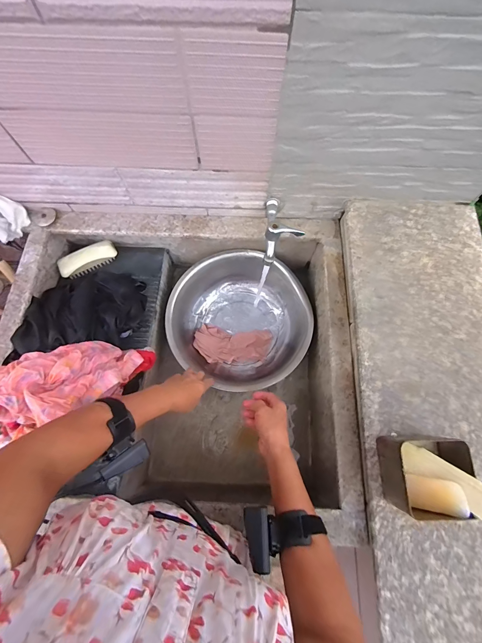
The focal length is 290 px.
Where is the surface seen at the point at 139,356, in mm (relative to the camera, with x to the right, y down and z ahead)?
(-199, 68, 569)

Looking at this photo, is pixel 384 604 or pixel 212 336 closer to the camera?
pixel 384 604

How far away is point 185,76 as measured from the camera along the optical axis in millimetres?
371

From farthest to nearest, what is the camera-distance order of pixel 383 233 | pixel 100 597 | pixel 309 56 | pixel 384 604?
pixel 383 233 → pixel 384 604 → pixel 309 56 → pixel 100 597

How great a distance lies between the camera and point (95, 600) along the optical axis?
19.2 cm

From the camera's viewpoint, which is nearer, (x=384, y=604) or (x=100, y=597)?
(x=100, y=597)

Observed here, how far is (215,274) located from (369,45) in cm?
49.0

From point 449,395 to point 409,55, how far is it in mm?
470

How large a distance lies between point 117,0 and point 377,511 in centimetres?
69.9

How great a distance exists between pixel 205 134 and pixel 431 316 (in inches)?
19.01

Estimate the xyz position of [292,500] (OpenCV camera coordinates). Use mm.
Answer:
(68, 236, 382)

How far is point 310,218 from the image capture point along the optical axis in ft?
2.058

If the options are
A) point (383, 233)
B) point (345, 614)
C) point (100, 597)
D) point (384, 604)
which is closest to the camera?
point (100, 597)

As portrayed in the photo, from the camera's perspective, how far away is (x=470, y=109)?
1.310 feet

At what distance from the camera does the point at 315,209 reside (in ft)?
1.991

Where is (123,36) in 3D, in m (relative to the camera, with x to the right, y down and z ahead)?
(-0.136, -0.330, 0.336)

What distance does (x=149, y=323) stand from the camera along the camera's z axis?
642mm

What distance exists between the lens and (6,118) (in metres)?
0.435

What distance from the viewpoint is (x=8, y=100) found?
41.3 cm

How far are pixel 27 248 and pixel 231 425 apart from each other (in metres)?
0.594

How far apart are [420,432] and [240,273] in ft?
1.684

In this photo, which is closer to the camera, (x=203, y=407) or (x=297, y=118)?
(x=297, y=118)

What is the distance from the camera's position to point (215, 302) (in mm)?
782
